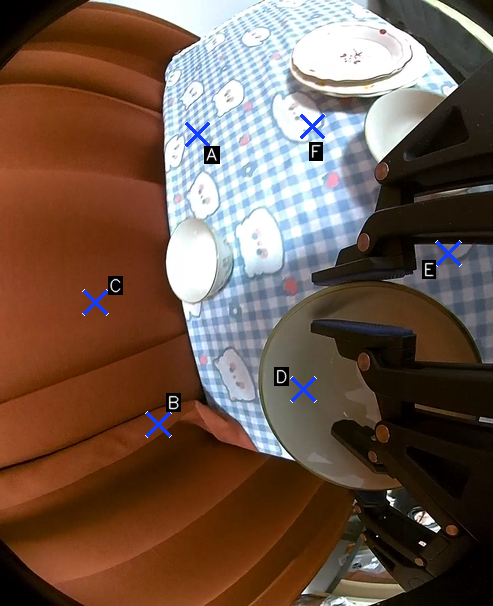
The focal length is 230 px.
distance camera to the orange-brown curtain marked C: 30.3cm.
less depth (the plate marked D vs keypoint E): The plate marked D.
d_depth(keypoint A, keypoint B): 7.6cm.
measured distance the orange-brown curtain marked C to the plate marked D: 33.6cm.
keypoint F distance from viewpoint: 25.1cm.
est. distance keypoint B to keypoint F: 50.1cm.
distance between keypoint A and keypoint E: 49.2cm.
